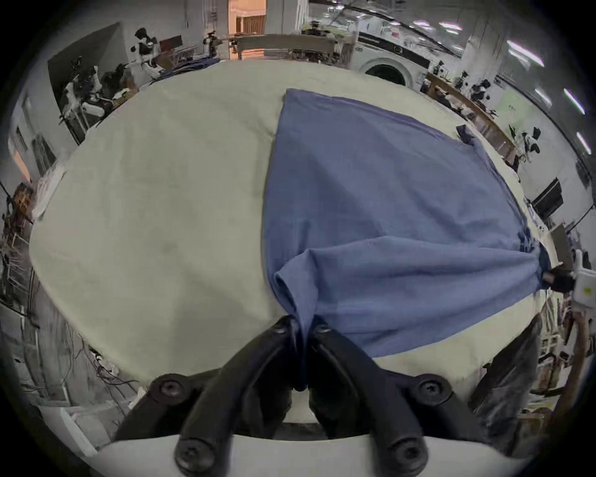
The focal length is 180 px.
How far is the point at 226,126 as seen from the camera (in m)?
0.194

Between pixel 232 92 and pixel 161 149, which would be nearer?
pixel 161 149

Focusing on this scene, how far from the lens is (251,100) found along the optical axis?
0.236 meters

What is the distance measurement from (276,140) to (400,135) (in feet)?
0.683

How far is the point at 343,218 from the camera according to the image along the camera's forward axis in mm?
157

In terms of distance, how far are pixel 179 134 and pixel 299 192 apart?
0.197m

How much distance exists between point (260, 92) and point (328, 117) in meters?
0.158

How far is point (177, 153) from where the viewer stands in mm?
169

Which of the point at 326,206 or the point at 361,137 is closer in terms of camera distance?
the point at 326,206

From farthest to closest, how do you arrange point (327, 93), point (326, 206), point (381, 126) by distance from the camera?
point (327, 93) > point (381, 126) > point (326, 206)

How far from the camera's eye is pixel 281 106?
0.231 m

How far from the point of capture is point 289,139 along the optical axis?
7.42 inches

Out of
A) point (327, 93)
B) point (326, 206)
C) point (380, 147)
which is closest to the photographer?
point (326, 206)

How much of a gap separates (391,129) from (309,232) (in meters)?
0.250

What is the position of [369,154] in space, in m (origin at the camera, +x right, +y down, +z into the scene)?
(0.085, -0.102, 0.186)

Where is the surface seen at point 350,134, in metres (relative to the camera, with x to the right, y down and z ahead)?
(0.073, -0.148, 0.215)

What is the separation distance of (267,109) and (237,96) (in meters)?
0.093

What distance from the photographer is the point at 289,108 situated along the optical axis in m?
0.224

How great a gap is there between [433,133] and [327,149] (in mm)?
294

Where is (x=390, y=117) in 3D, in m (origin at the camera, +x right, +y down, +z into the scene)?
(0.174, -0.229, 0.252)

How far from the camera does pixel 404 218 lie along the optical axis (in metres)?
0.163

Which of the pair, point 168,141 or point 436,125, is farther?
point 436,125

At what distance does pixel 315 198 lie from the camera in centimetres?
16.0
